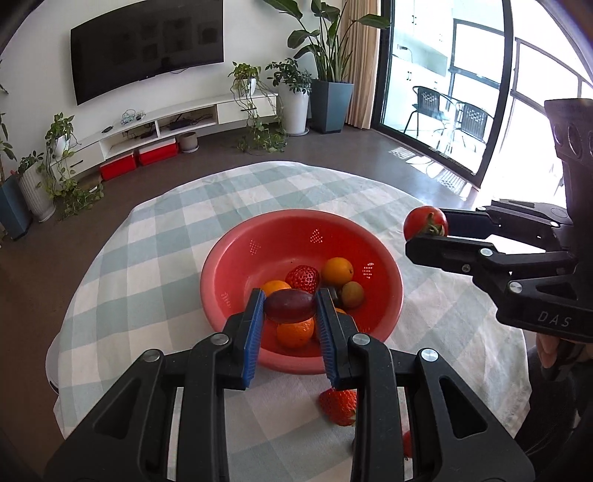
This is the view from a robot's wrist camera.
Input: How much more remote from the camera is pixel (283, 86) than pixel (237, 208)? Report lengths in inches. Just the number.
Output: 52.2
